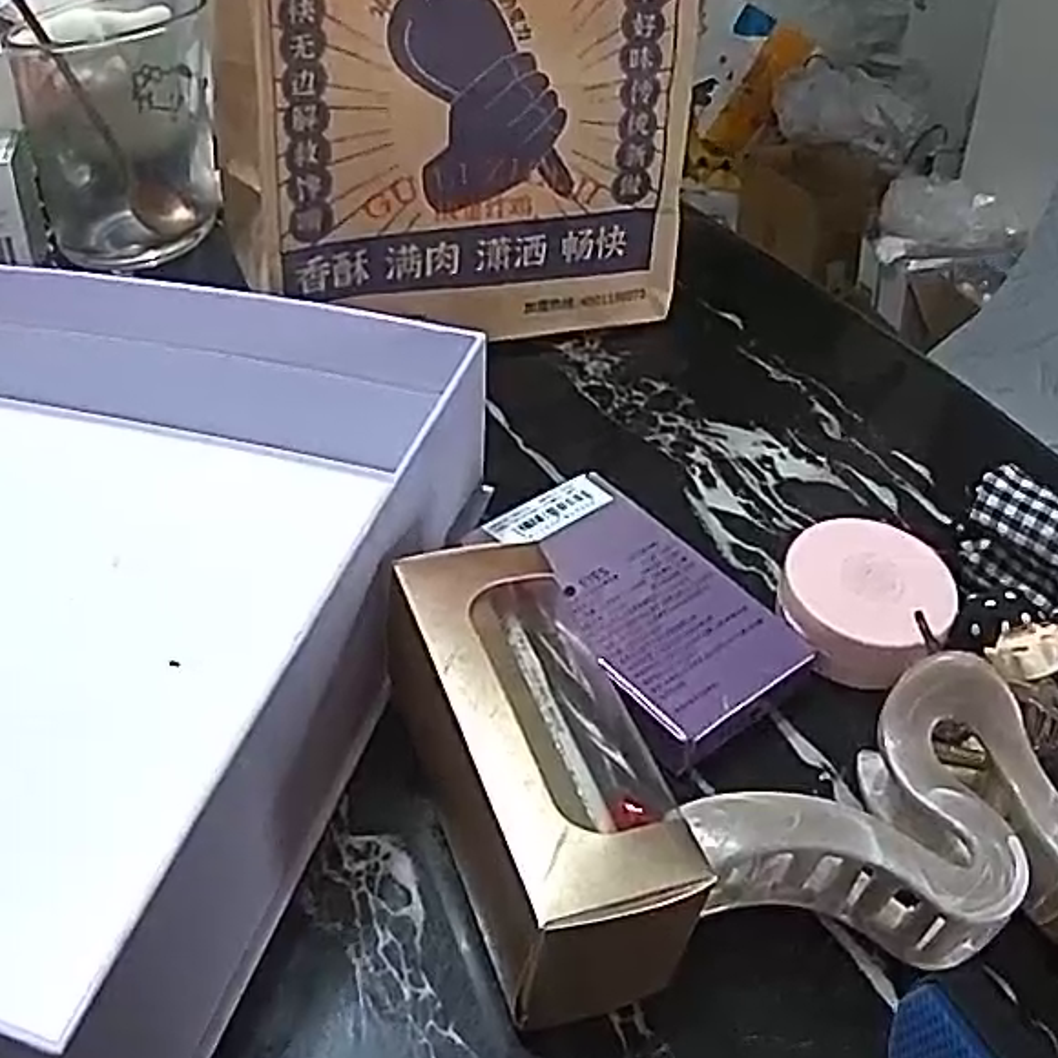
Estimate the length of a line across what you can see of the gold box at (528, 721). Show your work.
True span ≈ 10.9 cm
Opposite edges: (463, 547), (634, 1004)
Apparent span = sqrt((634 - 463)^2 + (1004 - 547)^2) = 488 px
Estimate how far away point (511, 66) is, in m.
0.33
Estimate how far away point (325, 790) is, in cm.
25.8
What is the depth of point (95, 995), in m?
0.17
